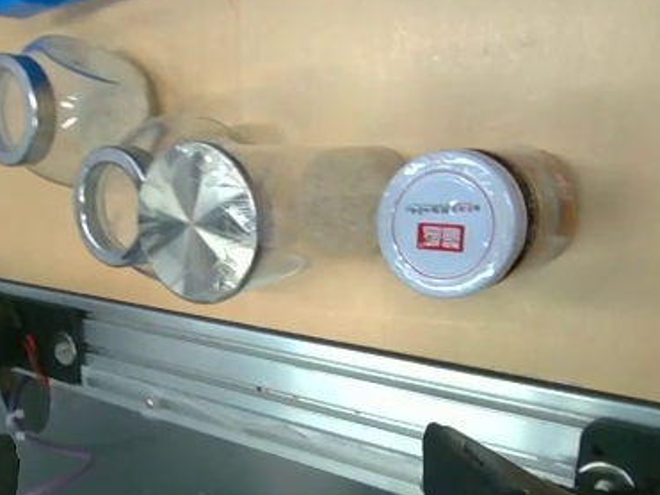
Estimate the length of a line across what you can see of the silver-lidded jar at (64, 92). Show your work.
Physical size ≈ 8.8 cm
Edge pixels: (39, 172), (81, 42)
Size in pixels = √((81 − 39)² + (172 − 42)²) = 137 px
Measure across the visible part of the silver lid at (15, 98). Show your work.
Physical size ≈ 6.6 cm
Edge pixels: (15, 54), (15, 164)
Size in pixels = 164 − 54 = 110 px
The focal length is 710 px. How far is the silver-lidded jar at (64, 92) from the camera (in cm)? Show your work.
Distance from the camera = focal length × physical size / size in pixels = 710 × 8.8 / 137 = 45.6 cm
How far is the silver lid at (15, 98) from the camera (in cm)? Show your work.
Distance from the camera = focal length × physical size / size in pixels = 710 × 6.6 / 110 = 42.6 cm
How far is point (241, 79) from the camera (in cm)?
44.6
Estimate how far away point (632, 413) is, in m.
0.350
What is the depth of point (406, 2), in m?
0.366
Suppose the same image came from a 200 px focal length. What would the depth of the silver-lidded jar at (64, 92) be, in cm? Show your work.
Distance from the camera = focal length × physical size / size in pixels = 200 × 8.8 / 137 = 12.8 cm
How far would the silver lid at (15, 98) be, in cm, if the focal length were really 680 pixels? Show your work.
Distance from the camera = focal length × physical size / size in pixels = 680 × 6.6 / 110 = 40.8 cm
